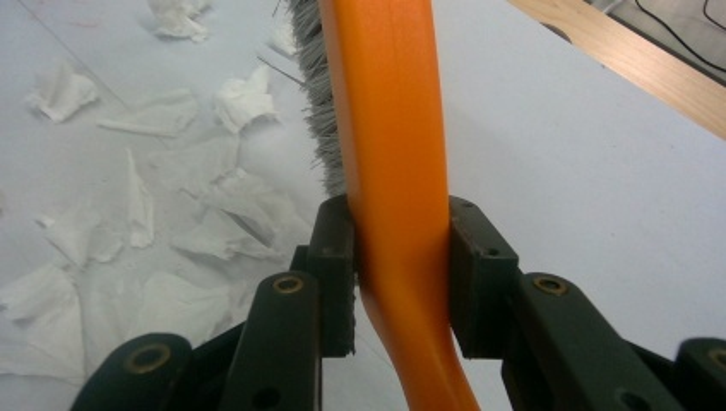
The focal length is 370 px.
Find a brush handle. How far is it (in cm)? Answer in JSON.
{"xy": [379, 29], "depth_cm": 7.6}
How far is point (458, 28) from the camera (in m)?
0.304
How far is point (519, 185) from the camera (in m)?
0.248
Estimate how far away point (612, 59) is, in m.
0.332
